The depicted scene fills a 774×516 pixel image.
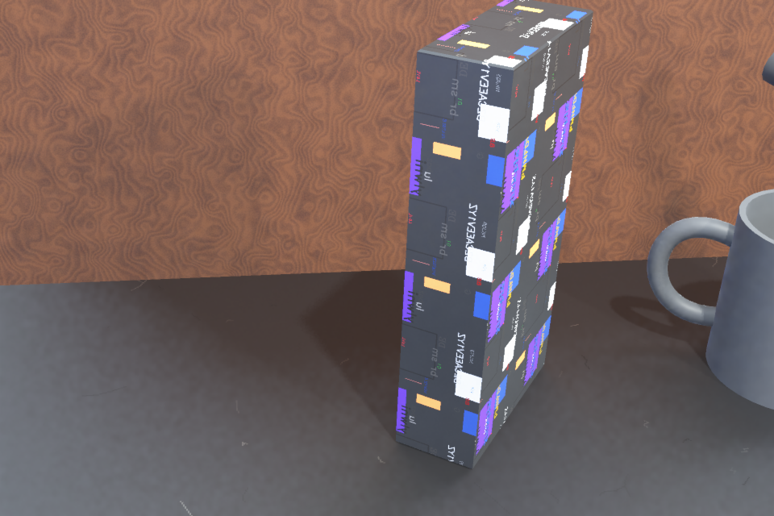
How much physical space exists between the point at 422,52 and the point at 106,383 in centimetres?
22.4

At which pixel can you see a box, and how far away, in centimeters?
(486,218), 37.1 centimeters

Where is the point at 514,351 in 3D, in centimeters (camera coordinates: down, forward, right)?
(4.1, 43.8, 5.5)

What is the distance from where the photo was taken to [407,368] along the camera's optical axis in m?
0.419

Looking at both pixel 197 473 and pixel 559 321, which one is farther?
pixel 559 321

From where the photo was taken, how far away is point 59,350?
491 mm

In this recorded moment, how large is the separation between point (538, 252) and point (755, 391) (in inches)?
5.23

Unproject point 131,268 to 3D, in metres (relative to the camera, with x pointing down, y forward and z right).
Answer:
(0.007, 0.655, -0.166)

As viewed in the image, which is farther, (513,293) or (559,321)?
(559,321)

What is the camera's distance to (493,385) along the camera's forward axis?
0.421 m

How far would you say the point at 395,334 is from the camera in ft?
1.687

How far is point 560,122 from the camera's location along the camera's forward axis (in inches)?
16.15

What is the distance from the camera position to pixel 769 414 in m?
0.468

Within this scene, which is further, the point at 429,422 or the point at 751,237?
the point at 751,237

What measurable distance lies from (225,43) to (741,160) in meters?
0.352

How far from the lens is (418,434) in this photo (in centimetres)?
43.2

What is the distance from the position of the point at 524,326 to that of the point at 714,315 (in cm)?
11.7

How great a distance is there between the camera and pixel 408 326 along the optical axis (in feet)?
1.343
